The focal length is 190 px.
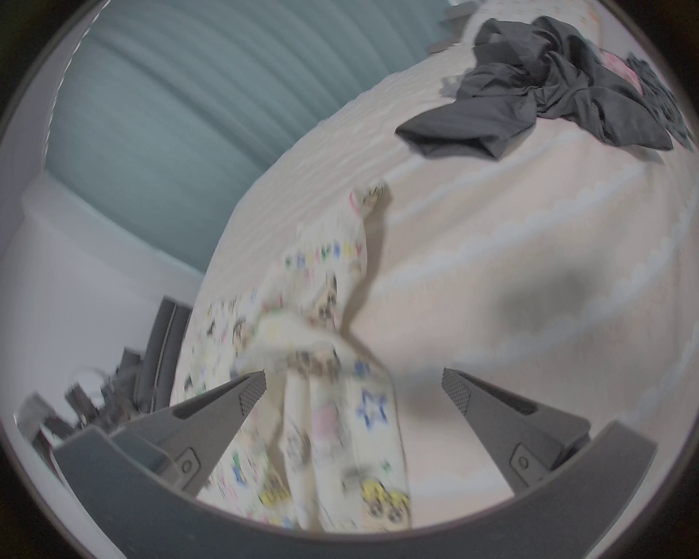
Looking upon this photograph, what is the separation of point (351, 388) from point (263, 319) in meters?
0.094

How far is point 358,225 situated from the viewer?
0.156 metres

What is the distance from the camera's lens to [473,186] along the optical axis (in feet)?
0.470

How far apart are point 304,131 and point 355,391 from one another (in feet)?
4.621

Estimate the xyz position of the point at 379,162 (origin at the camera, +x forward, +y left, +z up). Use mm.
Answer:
(256, -46, 177)

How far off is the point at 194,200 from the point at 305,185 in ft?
5.089

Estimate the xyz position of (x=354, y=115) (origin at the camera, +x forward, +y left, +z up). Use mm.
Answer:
(501, -17, 543)

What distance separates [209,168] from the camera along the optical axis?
1.076m

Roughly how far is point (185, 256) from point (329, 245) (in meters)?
2.361

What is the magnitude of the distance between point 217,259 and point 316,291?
0.734 m

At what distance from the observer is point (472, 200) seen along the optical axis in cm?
13.8

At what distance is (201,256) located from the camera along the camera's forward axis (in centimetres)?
174.2

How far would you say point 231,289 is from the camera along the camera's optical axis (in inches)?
15.76

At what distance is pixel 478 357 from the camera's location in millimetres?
96

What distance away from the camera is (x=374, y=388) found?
4.91 inches

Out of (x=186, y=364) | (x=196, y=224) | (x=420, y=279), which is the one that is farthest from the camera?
(x=196, y=224)

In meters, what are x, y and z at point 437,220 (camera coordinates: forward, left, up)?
(0.153, -0.078, 0.052)

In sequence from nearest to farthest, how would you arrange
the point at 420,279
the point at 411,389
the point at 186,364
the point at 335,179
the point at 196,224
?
the point at 411,389 → the point at 420,279 → the point at 335,179 → the point at 186,364 → the point at 196,224

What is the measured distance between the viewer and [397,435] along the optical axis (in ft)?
0.331

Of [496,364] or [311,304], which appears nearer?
[496,364]

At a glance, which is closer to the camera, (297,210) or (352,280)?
(352,280)

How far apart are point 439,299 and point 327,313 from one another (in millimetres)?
85

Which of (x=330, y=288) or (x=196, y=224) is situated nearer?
(x=330, y=288)
